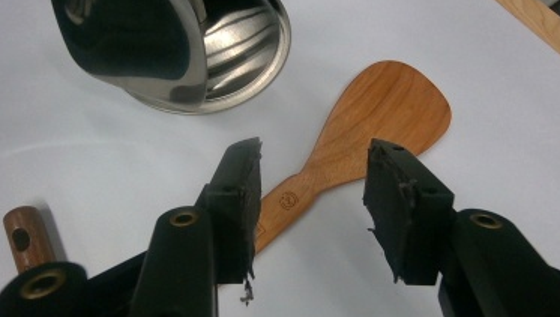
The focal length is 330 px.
Tell me which of the wooden spatula at (355,150) and the surface at (204,260) is more distant from the lens. Reply in plain English.
It's the wooden spatula at (355,150).

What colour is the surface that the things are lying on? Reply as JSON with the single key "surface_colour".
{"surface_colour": "white"}

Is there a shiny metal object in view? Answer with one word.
Yes

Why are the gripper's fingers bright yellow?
They aren't yellow; they're black.

